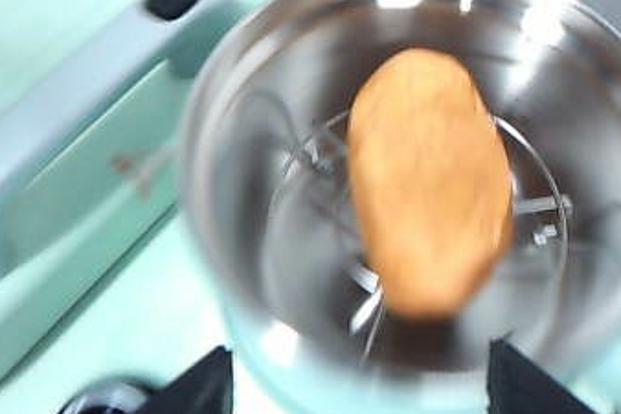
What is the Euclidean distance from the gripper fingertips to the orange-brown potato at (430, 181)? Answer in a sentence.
The gap between the jaw tips and the orange-brown potato at (430, 181) is about 0.129 m.
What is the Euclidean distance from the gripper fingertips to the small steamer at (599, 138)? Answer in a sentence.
The gap between the jaw tips and the small steamer at (599, 138) is about 0.170 m.
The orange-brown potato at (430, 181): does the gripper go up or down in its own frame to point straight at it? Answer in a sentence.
To aim directly at the orange-brown potato at (430, 181), the end effector must shift, in its own frame, down.
